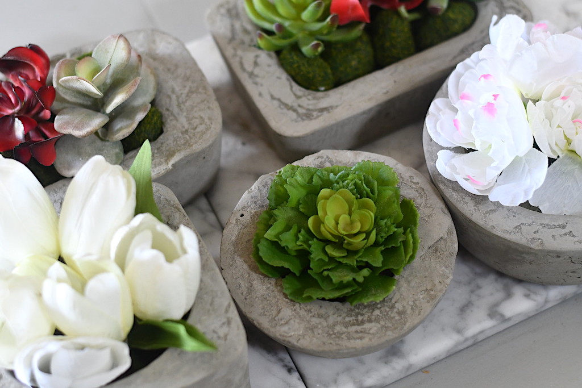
In the real world, how wide is the bowl-shaped concrete planter seen at column 339, row 316 in centimeters?
Answer:
~13.8 cm.
Quick check: width of the pale green succulent rosette seen at column 337, row 232 in centimeters?
Answer:
~10.1 cm.
Estimate the real-world distance between the bowl-shaped concrete planter seen at column 339, row 316 and the pale green succulent rosette seen at column 337, row 232. I need it in centimeters.
Answer:
~5.1 cm.
